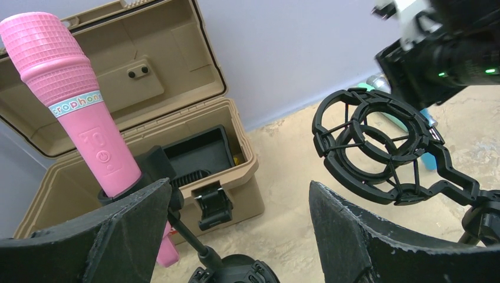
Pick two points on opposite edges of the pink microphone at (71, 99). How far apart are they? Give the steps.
Physical span ≈ 3.9 cm
Endpoints: (52, 113), (96, 82)
Span in pixels = sqrt((96 - 52)^2 + (113 - 82)^2) = 54 px
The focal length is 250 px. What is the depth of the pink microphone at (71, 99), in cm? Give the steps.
Distance from the camera = focal length * physical span / span in pixels = 250 * 3.9 / 54 = 18.1 cm
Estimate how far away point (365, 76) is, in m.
0.821
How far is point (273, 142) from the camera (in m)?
0.697
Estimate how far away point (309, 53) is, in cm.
69.8
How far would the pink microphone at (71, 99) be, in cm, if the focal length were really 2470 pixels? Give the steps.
Distance from the camera = focal length * physical span / span in pixels = 2470 * 3.9 / 54 = 178.4 cm
